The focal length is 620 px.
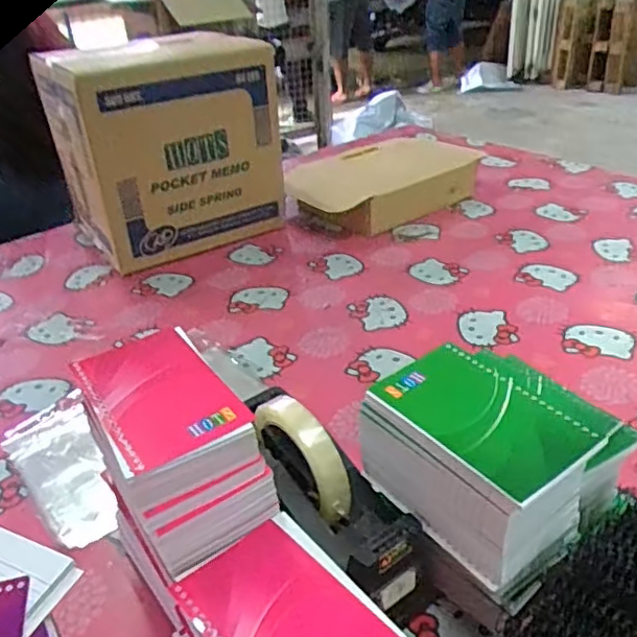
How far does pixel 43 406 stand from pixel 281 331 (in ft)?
0.971

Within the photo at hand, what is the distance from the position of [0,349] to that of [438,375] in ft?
1.995

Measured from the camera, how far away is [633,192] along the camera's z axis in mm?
1148

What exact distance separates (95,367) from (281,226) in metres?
0.703

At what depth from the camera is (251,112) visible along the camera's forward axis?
0.974m

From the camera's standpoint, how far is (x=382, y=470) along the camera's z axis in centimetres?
45.7

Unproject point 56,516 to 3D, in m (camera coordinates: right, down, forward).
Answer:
(-0.239, 0.181, 0.570)

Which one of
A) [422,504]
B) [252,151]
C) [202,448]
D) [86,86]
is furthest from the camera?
[252,151]

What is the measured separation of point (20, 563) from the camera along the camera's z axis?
0.444m

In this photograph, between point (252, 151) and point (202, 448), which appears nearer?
point (202, 448)

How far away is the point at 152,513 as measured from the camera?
0.371m

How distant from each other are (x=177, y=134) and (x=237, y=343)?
34.9cm

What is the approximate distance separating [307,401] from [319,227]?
19.03 inches

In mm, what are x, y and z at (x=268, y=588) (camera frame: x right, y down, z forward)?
(-30, 164, 379)

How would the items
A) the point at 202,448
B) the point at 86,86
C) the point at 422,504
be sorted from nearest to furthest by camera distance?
the point at 202,448, the point at 422,504, the point at 86,86

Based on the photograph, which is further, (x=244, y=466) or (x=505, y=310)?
(x=505, y=310)

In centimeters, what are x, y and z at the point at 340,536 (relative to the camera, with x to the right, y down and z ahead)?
(1.7, 16.1, 46.1)

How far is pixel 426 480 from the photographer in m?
0.407

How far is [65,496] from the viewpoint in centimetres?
58.8

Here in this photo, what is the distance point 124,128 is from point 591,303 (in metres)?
0.676

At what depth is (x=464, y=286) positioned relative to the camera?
2.899 feet

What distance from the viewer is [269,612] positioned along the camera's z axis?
367 mm

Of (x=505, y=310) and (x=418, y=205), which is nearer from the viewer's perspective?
(x=505, y=310)
